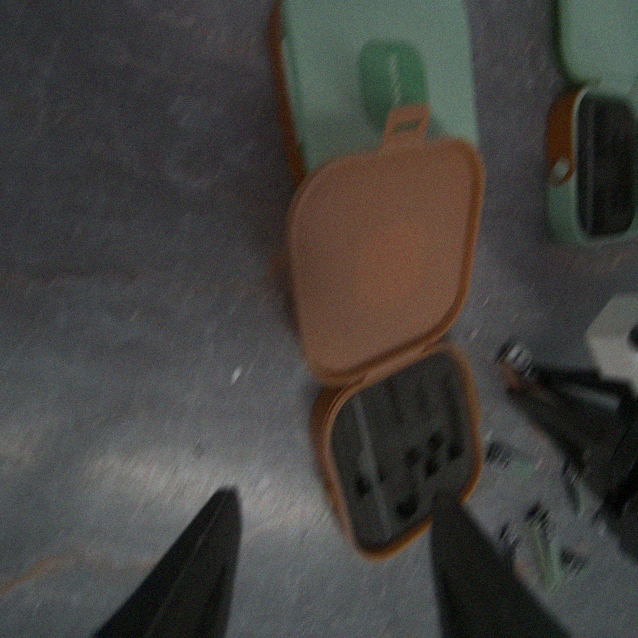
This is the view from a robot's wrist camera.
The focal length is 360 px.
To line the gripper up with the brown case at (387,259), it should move 27 millimetres to the right and 30 millimetres up.
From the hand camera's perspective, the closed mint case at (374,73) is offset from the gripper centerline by 106 millimetres up.
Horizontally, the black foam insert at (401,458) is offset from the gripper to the right.
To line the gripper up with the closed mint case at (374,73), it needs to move 21 millimetres to the right.
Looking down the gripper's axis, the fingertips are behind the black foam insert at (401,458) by 94 millimetres.
